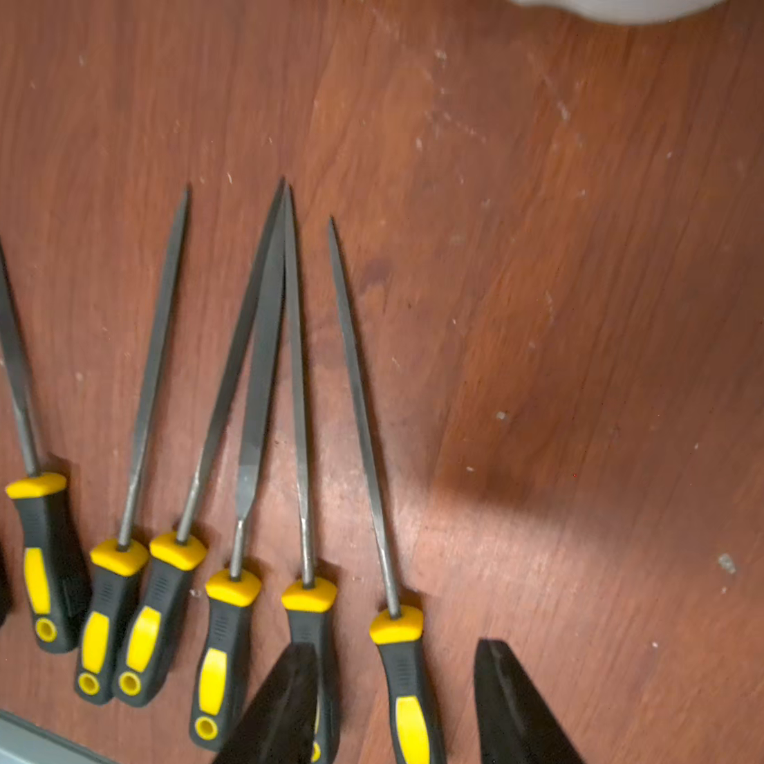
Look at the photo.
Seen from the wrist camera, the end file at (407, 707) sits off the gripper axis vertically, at 5.7 cm down.
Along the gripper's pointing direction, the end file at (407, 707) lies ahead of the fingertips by 3.0 cm.
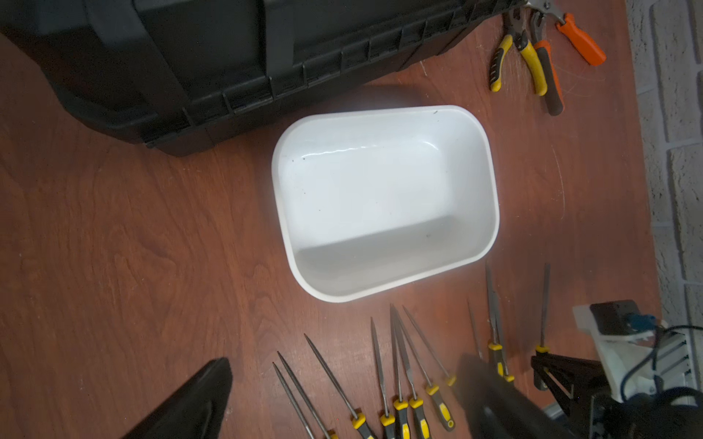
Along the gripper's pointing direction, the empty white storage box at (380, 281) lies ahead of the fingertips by 13.8 cm.
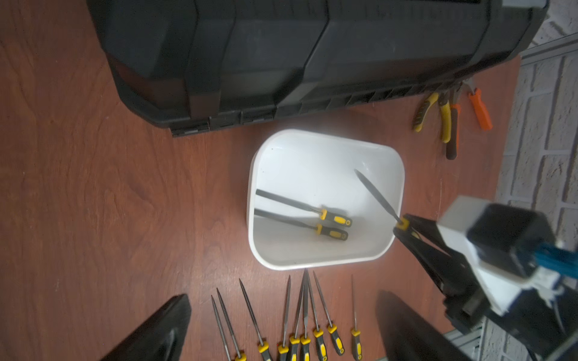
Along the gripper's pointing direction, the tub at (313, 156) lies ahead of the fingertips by 24.6 cm.
